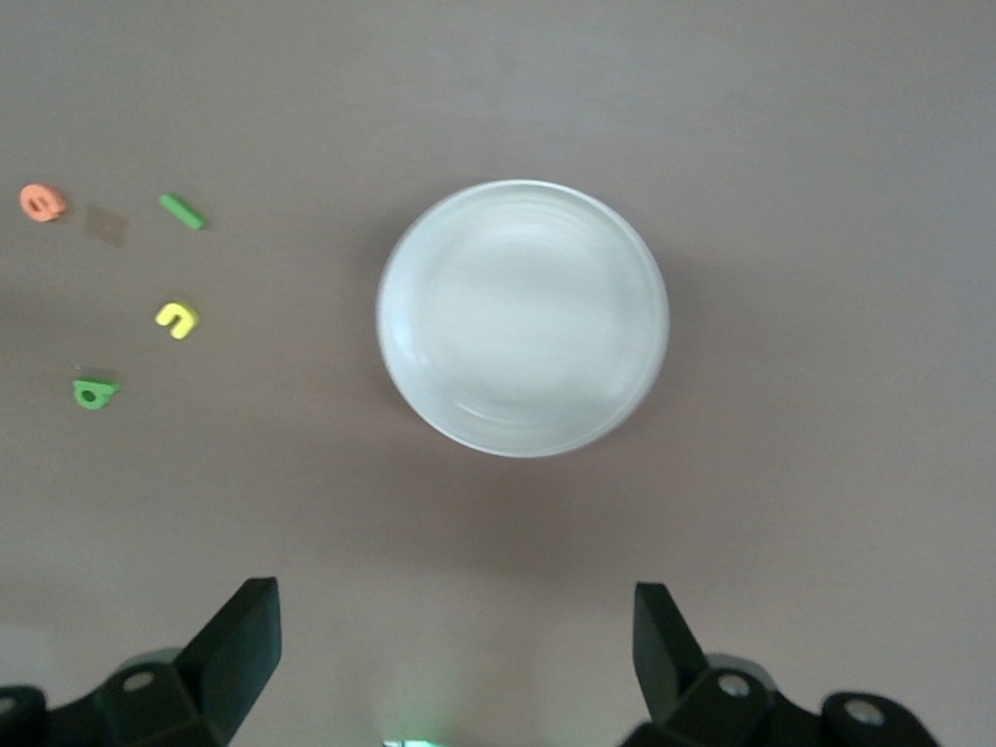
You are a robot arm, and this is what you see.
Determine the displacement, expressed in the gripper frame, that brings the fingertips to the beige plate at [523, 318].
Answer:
29 millimetres to the right, 69 millimetres up and 280 millimetres forward from the fingertips.
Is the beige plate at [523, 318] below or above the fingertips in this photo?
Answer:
In the photo, the beige plate at [523, 318] is above the fingertips.
